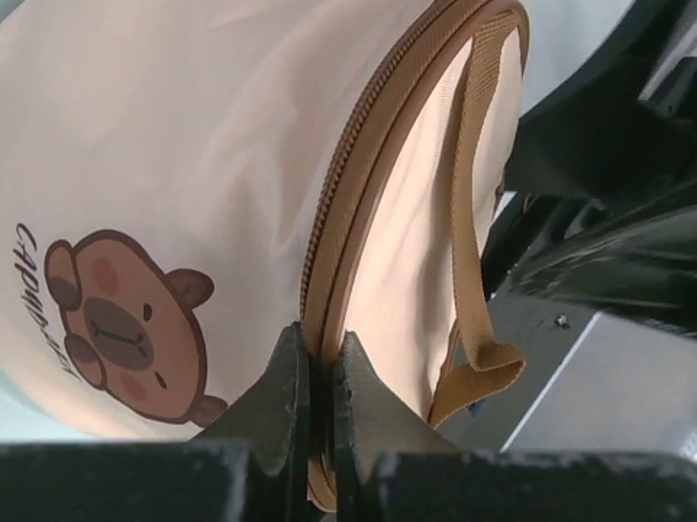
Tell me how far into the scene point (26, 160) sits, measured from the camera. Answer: roughly 16.6cm
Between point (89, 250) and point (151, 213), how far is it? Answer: roughly 2.6cm
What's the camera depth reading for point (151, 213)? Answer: roughly 14.6cm
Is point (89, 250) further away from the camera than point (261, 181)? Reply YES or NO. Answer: YES
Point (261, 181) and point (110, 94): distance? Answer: roughly 5.9cm
